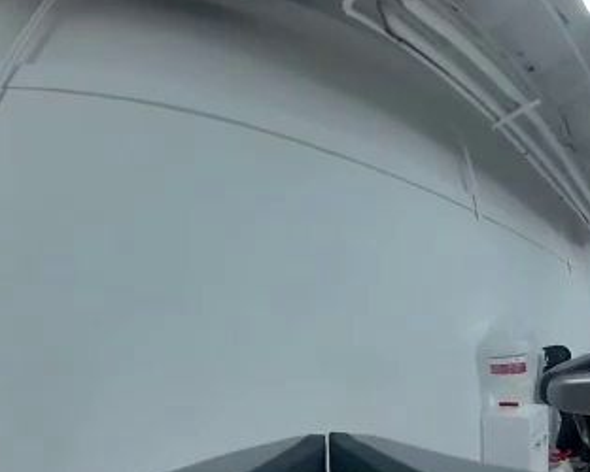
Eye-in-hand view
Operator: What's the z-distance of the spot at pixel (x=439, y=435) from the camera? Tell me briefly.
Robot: That's 101.4 centimetres.
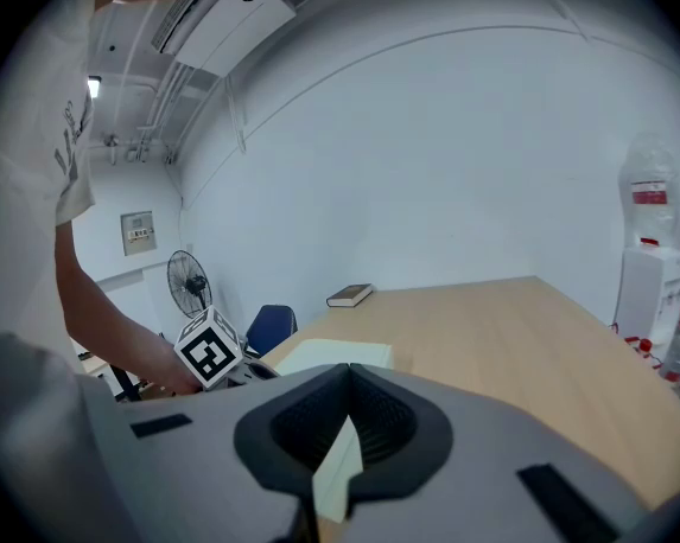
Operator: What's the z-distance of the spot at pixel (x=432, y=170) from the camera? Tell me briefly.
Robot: That's 71.2 centimetres.
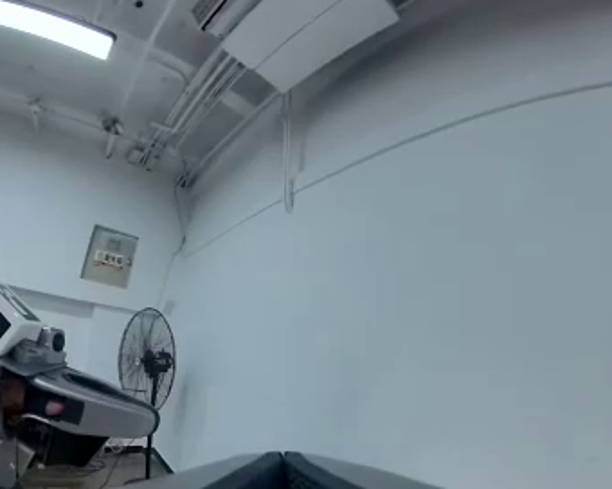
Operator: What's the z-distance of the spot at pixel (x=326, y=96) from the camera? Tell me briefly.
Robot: That's 184.9 centimetres.
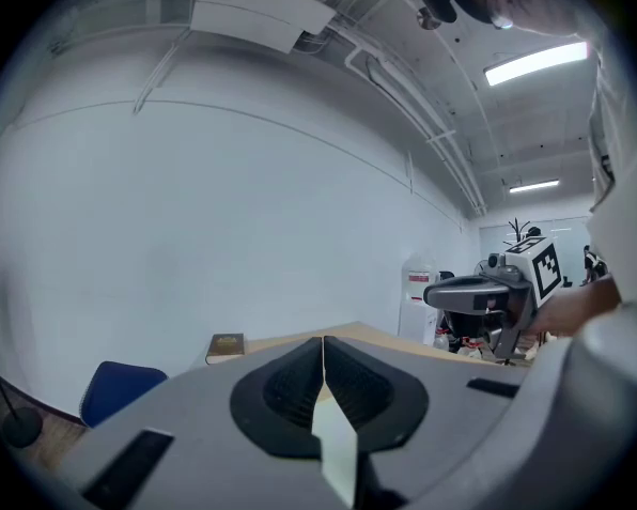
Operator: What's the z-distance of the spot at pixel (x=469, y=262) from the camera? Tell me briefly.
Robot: That's 352.5 centimetres.
